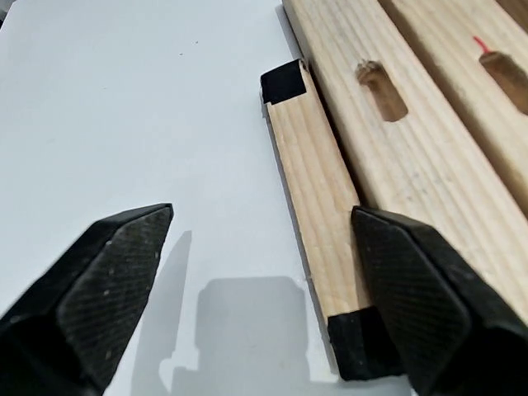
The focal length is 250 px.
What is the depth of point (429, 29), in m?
0.107
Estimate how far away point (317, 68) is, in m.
0.123
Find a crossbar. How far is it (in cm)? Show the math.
Position in the image: (309, 166)
Opposite edges: (287, 63), (370, 379)
Span in the image = sqrt((370 - 287)**2 + (379 - 63)**2) = 327 px
Real span ~ 13.9 cm
Distance = focal length * real span / span in the image = 250 * 13.9 / 327 = 10.6 cm
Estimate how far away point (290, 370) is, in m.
0.092
